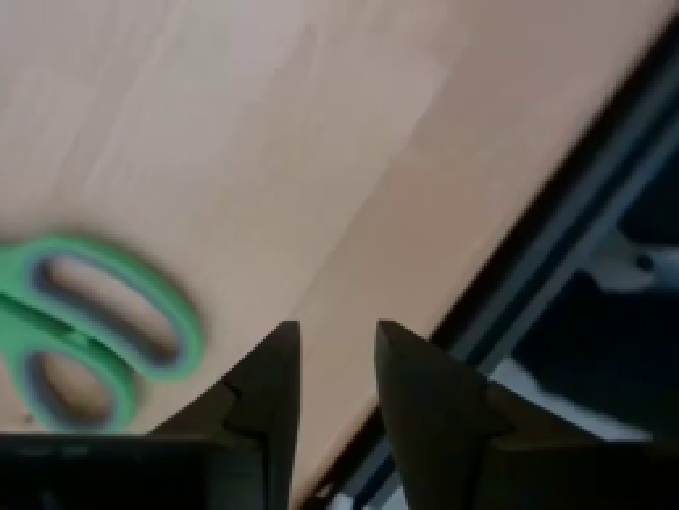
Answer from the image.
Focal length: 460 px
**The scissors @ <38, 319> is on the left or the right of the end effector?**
Left

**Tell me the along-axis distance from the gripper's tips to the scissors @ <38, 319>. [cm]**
About 6.2 cm

